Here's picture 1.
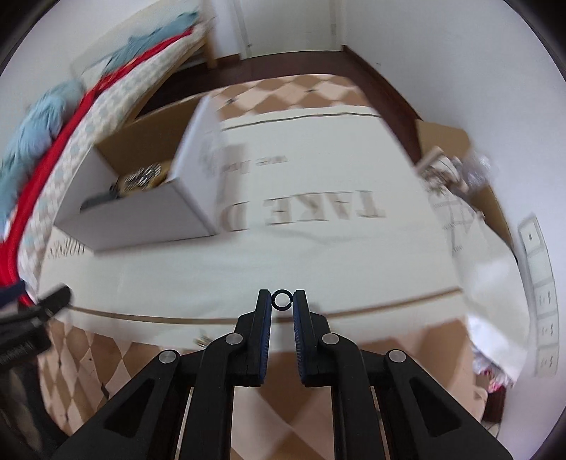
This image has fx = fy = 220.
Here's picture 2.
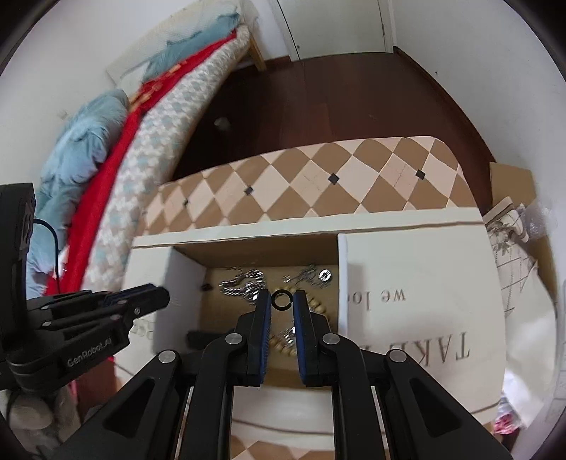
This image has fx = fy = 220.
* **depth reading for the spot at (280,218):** 27 cm
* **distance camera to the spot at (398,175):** 24 cm
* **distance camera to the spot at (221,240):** 20 cm
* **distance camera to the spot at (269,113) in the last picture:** 114 cm
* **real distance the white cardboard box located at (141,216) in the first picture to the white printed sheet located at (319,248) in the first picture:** 14 cm
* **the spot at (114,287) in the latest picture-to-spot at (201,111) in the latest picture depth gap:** 30 cm
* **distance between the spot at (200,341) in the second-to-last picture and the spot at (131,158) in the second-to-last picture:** 24 cm
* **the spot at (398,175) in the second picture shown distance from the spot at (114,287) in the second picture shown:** 55 cm
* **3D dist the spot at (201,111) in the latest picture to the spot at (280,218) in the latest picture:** 66 cm
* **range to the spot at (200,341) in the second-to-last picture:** 14 cm
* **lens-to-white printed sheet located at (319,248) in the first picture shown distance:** 16 cm
